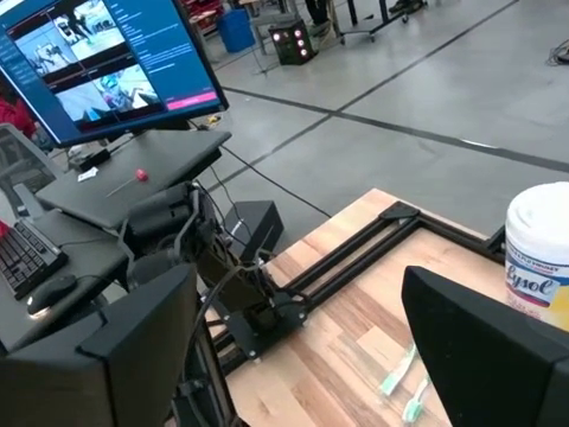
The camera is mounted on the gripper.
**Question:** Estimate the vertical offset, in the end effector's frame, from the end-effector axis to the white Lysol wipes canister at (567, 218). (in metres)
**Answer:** Down 0.092 metres

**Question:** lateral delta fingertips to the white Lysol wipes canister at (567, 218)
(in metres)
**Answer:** Right 0.314 metres

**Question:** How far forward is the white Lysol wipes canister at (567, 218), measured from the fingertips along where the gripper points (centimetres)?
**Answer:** 28.9 centimetres

